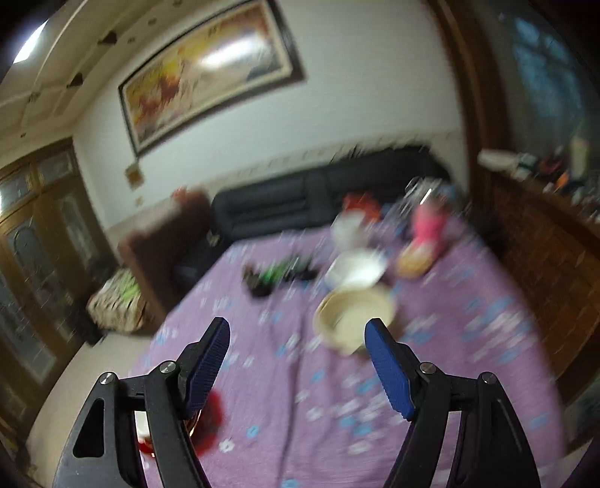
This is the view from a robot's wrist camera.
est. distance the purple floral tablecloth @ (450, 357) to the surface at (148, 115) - 2684 mm
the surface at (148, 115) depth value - 1601 mm
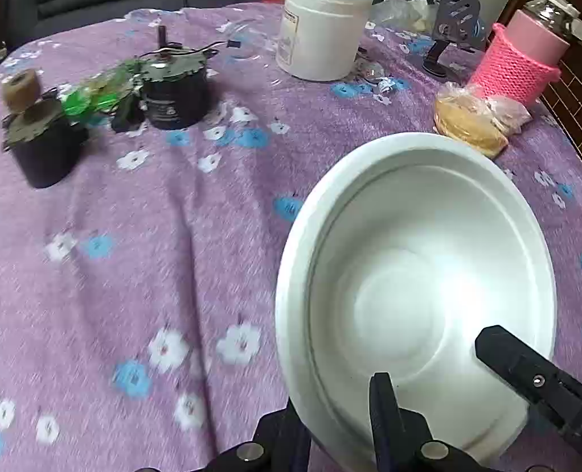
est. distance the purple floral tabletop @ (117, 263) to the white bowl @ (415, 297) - 181 mm
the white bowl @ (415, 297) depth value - 138 mm
